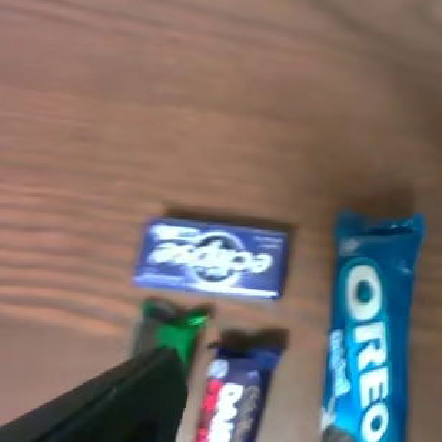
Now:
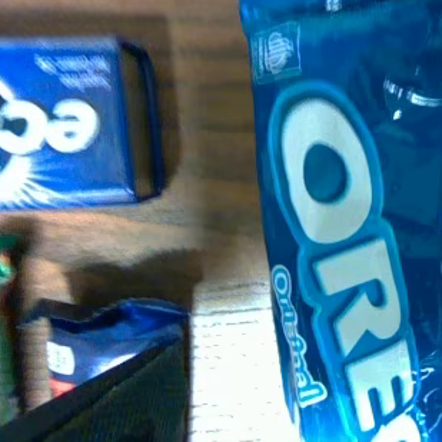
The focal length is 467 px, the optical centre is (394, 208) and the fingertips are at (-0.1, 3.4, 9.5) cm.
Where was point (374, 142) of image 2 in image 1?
[385, 282]
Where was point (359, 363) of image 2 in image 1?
[366, 374]
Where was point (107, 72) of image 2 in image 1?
[280, 243]
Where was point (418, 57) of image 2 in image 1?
[404, 255]
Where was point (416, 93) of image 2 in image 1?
[402, 267]
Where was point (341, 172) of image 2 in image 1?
[371, 292]
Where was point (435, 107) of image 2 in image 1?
[408, 274]
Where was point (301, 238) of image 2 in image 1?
[349, 317]
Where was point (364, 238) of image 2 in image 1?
[375, 320]
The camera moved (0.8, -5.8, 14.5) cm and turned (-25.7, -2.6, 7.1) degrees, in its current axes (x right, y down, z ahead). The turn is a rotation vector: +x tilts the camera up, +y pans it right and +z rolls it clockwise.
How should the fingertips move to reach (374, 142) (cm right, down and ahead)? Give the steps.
In image 1: (385, 282)
Lens distortion: small
With the camera's turn undone = (385, 282) rotated by (25.7, 2.6, -7.1) degrees = (403, 68)
Disparity in y = 68 - 142 = -74 px
Pixels from centre = 68 - 208 = -140 px
Depth = (focal length × move down - pixels from centre × move ahead) / disparity = (467 × (-5.8) - (-140) × 14.5) / (-74) = (-2708.6 - (-2030)) / (-74) = -678.6 / (-74) = 9.2 cm
Right of the camera = (x - centre x) × depth / focal length = (374 - 394) × 9.2 / 467 = -0.4 cm
Down from the camera = (y - centre y) × depth / focal length = (142 - 208) × 9.2 / 467 = -1.3 cm
From the fingertips = (right, down, depth) - fingertips = (-0.4, -1.3, 9.2) - (-0.1, 3.4, 9.5) = (-0.3, -4.7, -0.3) cm
Between the fingers? no
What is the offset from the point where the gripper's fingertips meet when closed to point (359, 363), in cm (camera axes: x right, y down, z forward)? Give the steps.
In image 1: (366, 374)
Lens distortion: small
With the camera's turn undone = (366, 374) rotated by (25.7, 2.6, -7.1) degrees = (395, 159)
Disparity in y = 159 - 363 = -204 px
Pixels from centre = 159 - 208 = -49 px
Depth = (focal length × move down - pixels from centre × move ahead) / disparity = (467 × (-5.8) - (-49) × 14.5) / (-204) = (-2708.6 - (-710.5)) / (-204) = -1998.1 / (-204) = 9.8 cm
Right of the camera = (x - centre x) × depth / focal length = (359 - 394) × 9.8 / 467 = -0.7 cm
Down from the camera = (y - centre y) × depth / focal length = (363 - 208) × 9.8 / 467 = 3.3 cm
From the fingertips = (right, down, depth) - fingertips = (-0.7, 3.3, 9.8) - (-0.1, 3.4, 9.5) = (-0.6, -0.1, 0.3) cm
Between the fingers? yes
